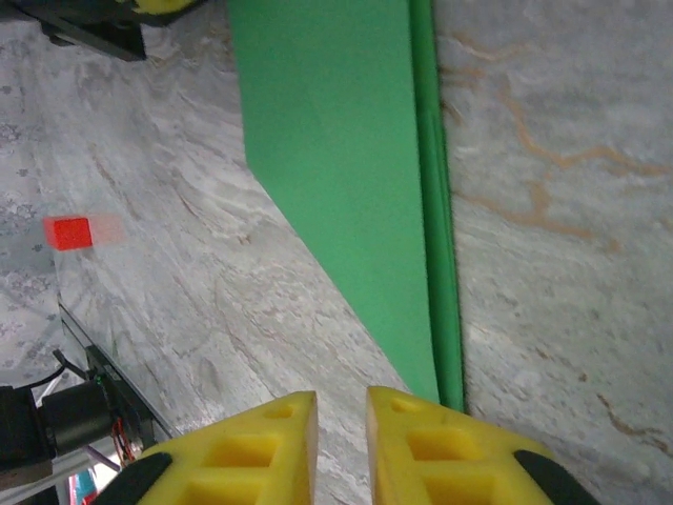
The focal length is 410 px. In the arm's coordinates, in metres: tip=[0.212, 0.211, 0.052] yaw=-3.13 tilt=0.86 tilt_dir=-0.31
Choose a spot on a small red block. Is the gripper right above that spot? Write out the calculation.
Small red block: at (68, 231)
Going straight down, the gripper lands at: (440, 356)
Gap right in the picture ~ -0.411 m
Gap up in the picture ~ 0.001 m
Picture right, in the arm's axes = (cos(yaw), sin(yaw)) = (cos(-3.13), sin(-3.13)) = (-1.000, -0.012)
Picture up, in the arm's axes = (-sin(yaw), cos(yaw)) = (0.012, -1.000)
Move = gap right * picture right + gap up * picture up = -0.411 * (-1.000, -0.012) + 0.001 * (0.012, -1.000) = (0.411, 0.004) m
New position = tip + move = (0.212, 0.211) + (0.411, 0.004) = (0.623, 0.215) m
Distance to move = sqrt(0.411**2 + 0.004**2) = 0.411 m
Lined up (within 0.02 m)? 0.411 >= 0.02, so no
